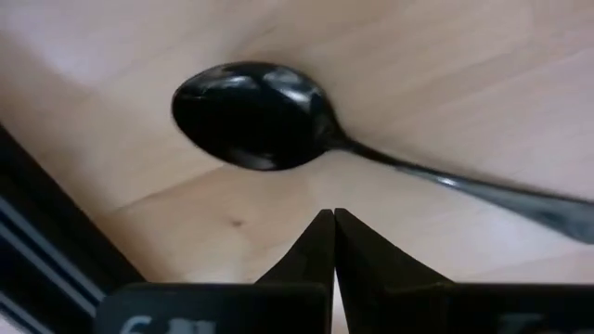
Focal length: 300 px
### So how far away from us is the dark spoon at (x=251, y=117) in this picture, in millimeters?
107 millimeters

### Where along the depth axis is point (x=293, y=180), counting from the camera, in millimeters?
132 millimeters

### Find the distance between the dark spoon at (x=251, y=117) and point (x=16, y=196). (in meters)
0.121 meters

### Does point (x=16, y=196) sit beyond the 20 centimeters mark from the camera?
Nope

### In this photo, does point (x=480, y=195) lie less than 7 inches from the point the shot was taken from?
Yep

